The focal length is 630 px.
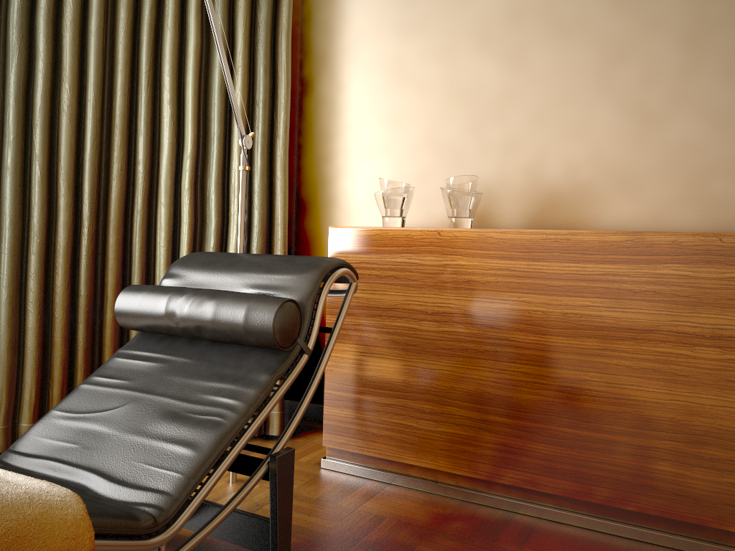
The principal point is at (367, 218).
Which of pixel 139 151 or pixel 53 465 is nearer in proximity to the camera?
pixel 53 465

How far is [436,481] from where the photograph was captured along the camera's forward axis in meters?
2.15

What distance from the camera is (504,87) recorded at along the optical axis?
2521 mm

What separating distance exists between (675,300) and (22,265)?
233 centimetres

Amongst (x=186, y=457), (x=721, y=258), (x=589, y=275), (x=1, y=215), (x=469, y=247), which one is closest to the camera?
(x=186, y=457)

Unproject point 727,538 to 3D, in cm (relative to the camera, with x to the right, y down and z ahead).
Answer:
(99, 88, 175)

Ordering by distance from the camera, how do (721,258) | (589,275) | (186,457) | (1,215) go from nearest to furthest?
1. (186,457)
2. (721,258)
3. (589,275)
4. (1,215)

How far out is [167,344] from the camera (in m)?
1.76

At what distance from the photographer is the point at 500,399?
203cm

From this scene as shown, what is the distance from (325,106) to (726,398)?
194 centimetres

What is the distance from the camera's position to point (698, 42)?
220 cm

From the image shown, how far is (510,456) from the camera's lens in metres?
2.01

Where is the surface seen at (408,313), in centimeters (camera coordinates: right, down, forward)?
(14, 33, 220)

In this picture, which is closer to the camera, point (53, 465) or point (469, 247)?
point (53, 465)

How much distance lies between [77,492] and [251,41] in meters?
2.03

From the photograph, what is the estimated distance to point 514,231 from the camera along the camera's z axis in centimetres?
203

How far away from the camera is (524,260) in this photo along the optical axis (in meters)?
2.01

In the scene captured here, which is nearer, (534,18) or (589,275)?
(589,275)

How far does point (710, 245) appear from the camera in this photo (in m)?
1.77

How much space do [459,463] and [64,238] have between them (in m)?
1.70

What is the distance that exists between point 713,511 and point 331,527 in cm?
107

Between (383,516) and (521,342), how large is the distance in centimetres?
69

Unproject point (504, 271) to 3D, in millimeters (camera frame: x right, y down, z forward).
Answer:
(443, 171, 2042)
